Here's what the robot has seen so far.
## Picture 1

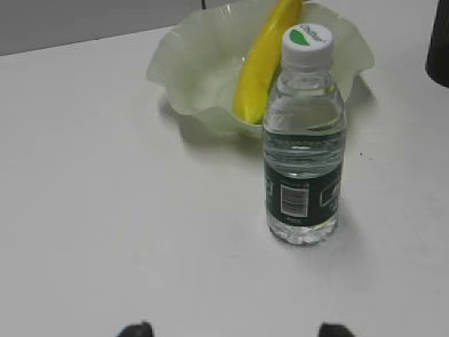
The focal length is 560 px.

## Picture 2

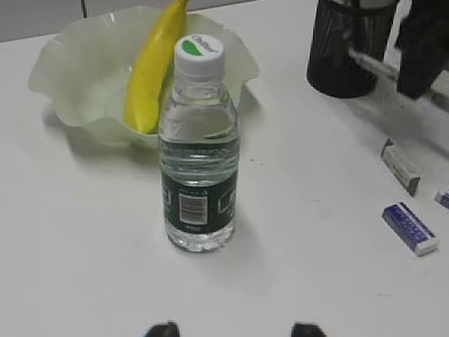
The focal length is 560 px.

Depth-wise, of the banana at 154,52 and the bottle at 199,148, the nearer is the bottle.
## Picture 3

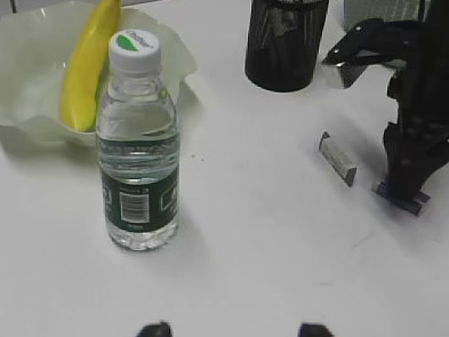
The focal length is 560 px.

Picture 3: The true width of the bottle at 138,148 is 5.6 centimetres.
